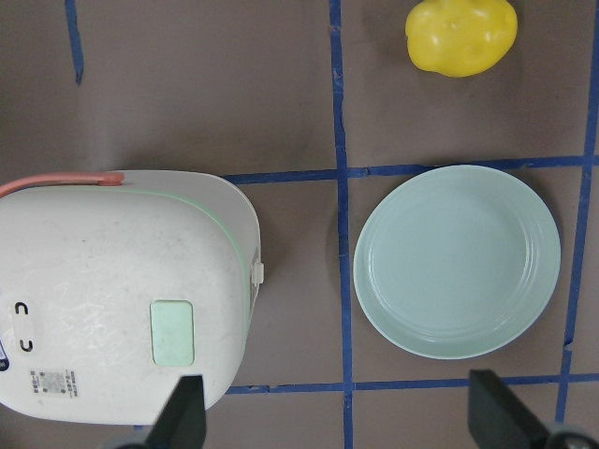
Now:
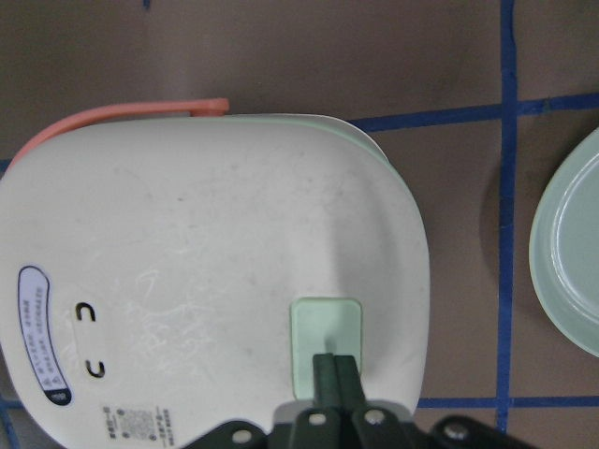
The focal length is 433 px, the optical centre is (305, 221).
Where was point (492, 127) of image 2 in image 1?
[331, 185]
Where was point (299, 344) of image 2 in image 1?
[155, 328]
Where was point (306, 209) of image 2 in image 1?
[158, 248]
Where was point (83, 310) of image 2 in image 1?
[20, 307]
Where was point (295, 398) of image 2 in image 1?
[154, 362]
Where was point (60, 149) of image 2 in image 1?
[9, 206]
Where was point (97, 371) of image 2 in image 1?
[27, 347]
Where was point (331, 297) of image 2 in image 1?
[174, 300]
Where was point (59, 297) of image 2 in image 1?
[4, 299]
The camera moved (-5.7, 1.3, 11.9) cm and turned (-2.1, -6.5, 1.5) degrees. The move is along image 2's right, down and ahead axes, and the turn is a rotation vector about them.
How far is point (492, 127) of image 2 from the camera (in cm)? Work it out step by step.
In image 1: (331, 185)
Lens distortion: small
With the camera's turn undone = (331, 185) rotated by (2.1, 6.5, -1.5) degrees = (380, 167)
Shift in x = 380 - 492 = -112 px
Pixels from centre = 380 - 305 = 75 px
Depth = (focal length * move right - pixels from centre * move ahead) / shift = (433 * (-5.7) - 75 * 11.9) / (-112) = (-2468.1 - 892.5) / (-112) = -3360.6 / (-112) = 30.0 cm
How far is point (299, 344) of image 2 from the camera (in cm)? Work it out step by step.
In image 1: (155, 328)
Lens distortion: small
With the camera's turn undone = (155, 328) rotated by (2.1, 6.5, -1.5) degrees = (212, 311)
Shift in x = 212 - 299 = -87 px
Pixels from centre = 212 - 305 = -93 px
Depth = (focal length * move right - pixels from centre * move ahead) / shift = (433 * (-5.7) - (-93) * 11.9) / (-87) = (-2468.1 - (-1106.7)) / (-87) = -1361.4 / (-87) = 15.6 cm
